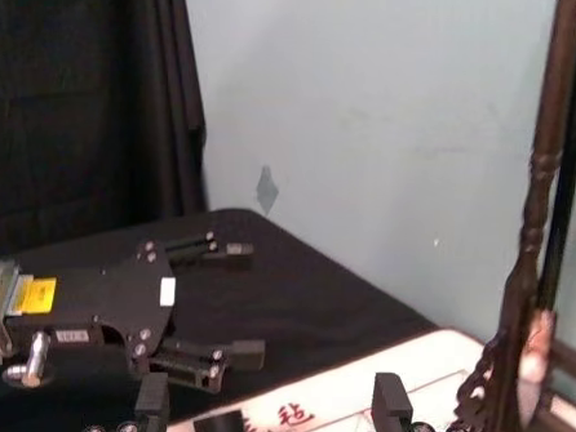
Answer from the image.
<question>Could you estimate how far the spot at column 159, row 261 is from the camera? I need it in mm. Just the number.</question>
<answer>315</answer>
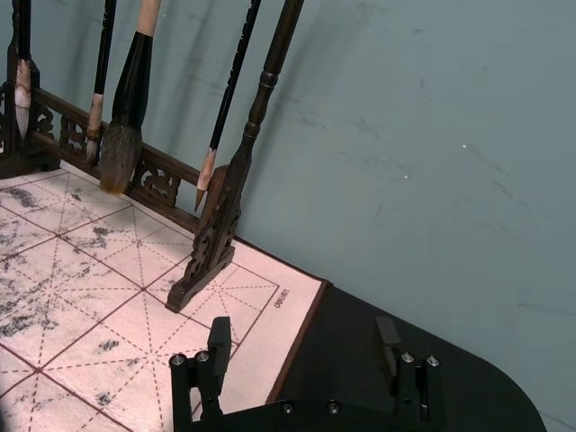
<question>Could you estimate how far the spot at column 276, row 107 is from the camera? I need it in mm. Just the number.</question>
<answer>386</answer>
